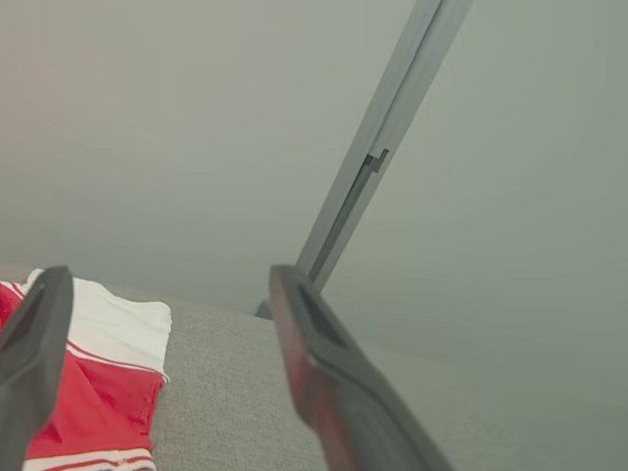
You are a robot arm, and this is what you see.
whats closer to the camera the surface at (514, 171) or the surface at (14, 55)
The surface at (14, 55)
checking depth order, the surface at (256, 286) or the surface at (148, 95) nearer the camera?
The surface at (148, 95)
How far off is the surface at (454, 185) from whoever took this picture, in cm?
79.6 cm
